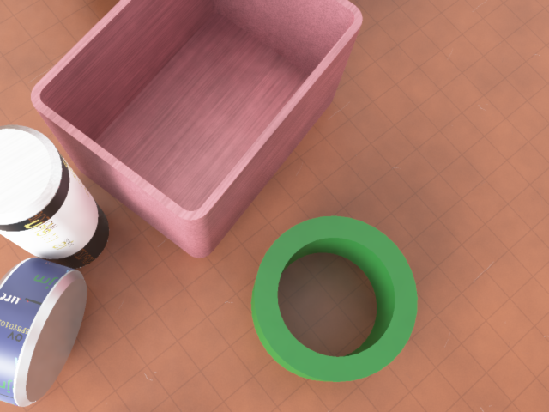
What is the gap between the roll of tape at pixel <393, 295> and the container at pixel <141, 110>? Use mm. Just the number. 35
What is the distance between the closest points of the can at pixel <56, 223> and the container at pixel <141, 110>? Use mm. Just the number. 12
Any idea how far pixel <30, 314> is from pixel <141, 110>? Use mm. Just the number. 185
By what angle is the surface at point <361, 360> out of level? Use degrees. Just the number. 0
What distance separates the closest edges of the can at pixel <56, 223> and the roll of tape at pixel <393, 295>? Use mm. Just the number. 109
